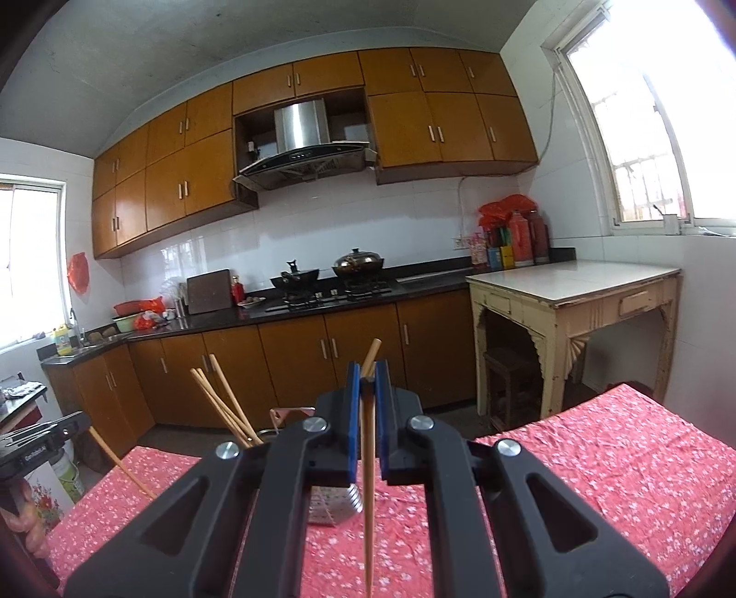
the point at (195, 355) vs the point at (220, 268), which is further away
Format: JSON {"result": "point at (220, 268)"}
What's the straight distance from the point at (497, 97) over to the point at (220, 268) in metres? Format: JSON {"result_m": 2.43}
How far apart, point to point, are the point at (222, 112) and the point at (195, 355) in metres? Format: JSON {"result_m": 1.65}
Could you estimate how far the point at (181, 140) is from the camera in metres? Format: JSON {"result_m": 1.47}
Estimate depth: the point at (222, 112). (Unit: metres) Format: JSON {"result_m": 1.45}
What distance separates the point at (497, 97) from the camera in metres? Format: JSON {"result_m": 1.45}
i need the depth for the point at (175, 179)
(Unit: metres) Format: JSON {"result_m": 1.52}
Where along the depth axis is the point at (411, 218), counting from the camera in metres? Format: JSON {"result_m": 1.95}
